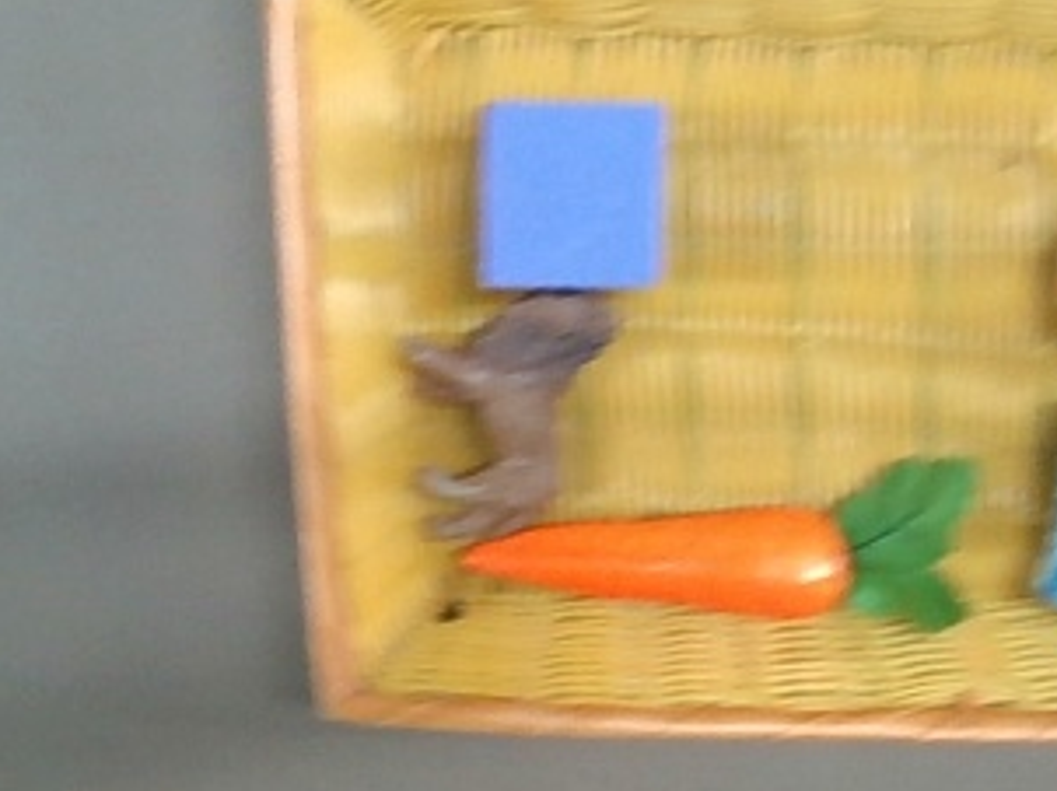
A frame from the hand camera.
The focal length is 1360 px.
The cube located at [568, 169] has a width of 61 mm.
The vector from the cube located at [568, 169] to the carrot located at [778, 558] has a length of 165 mm.
